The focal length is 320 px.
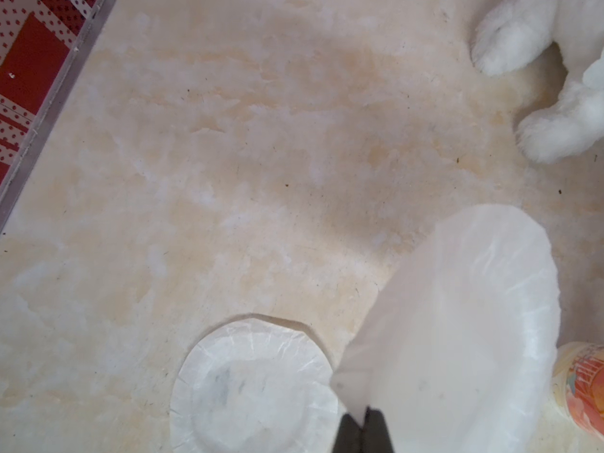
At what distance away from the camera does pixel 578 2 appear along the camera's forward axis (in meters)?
0.189

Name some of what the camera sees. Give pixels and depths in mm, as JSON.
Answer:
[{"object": "plush husky", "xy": [570, 87], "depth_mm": 213}]

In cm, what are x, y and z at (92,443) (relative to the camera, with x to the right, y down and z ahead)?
(-14.5, 14.4, 25.2)

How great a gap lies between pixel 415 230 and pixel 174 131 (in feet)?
0.692

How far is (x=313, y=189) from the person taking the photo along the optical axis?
0.887 ft

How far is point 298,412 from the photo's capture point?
0.783 ft

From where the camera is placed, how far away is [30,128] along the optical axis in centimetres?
34.4

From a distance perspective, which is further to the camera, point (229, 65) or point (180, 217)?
point (229, 65)

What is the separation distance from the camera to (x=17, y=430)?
25.8 centimetres

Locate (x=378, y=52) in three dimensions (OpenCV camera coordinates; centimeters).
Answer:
(7.0, -14.4, 28.8)

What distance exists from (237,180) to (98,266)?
0.119 meters

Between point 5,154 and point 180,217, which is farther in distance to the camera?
point 5,154

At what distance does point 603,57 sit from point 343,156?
0.606ft

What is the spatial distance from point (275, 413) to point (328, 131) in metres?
0.213

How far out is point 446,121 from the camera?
0.890 ft

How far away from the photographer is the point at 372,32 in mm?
291

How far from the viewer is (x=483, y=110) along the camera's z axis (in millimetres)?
270

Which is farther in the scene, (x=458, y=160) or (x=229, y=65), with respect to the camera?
(x=229, y=65)
